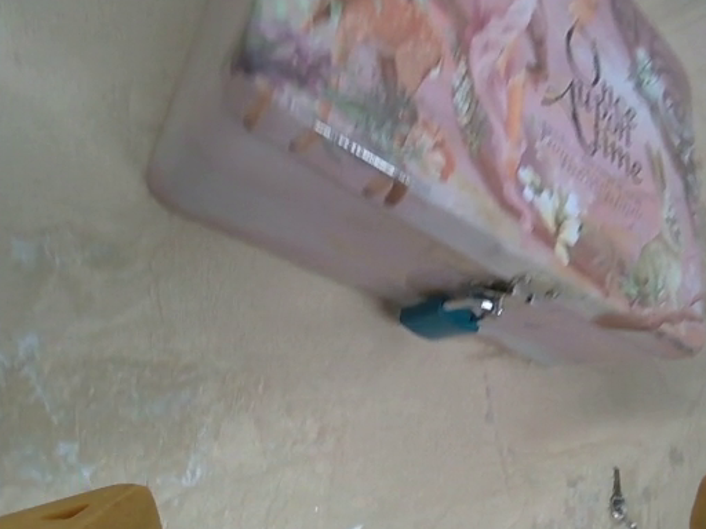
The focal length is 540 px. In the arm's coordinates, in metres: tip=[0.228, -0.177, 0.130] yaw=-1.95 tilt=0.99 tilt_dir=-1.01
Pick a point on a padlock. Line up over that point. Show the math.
Padlock: at (441, 314)
Going straight down, the gripper lands at: (185, 482)
Gap right in the image ≈ 0.079 m
Gap up in the image ≈ 0.065 m
Image right, in the arm's axes = (cos(yaw), sin(yaw)) = (cos(-1.95), sin(-1.95)) = (-0.370, -0.929)
Image up, in the arm's axes = (-sin(yaw), cos(yaw)) = (0.929, -0.370)
Move = gap right × image right + gap up × image up = 0.079 × (-0.370, -0.929) + 0.065 × (0.929, -0.370) = (0.031, -0.097) m
Target = tip + move = (0.228, -0.177) + (0.031, -0.097) = (0.259, -0.274) m
Distance to move = √(0.031² + (-0.097)²) = 0.102 m
Lined up already (within 0.02 m)? 0.102 ≥ 0.02, so no
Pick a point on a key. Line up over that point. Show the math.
Key: at (618, 500)
Going straight down, the gripper lands at: (185, 482)
Gap right in the image ≈ 0.273 m
Gap up in the image ≈ -0.014 m
Image right, in the arm's axes = (cos(yaw), sin(yaw)) = (cos(-1.95), sin(-1.95)) = (-0.370, -0.929)
Image up, in the arm's axes = (-sin(yaw), cos(yaw)) = (0.929, -0.370)
Move = gap right × image right + gap up × image up = 0.273 × (-0.370, -0.929) + (-0.014) × (0.929, -0.370) = (-0.114, -0.248) m
Target = tip + move = (0.228, -0.177) + (-0.114, -0.248) = (0.114, -0.425) m
Distance to move = √((-0.114)² + (-0.248)²) = 0.273 m
Lined up already (within 0.02 m)? 0.273 ≥ 0.02, so no
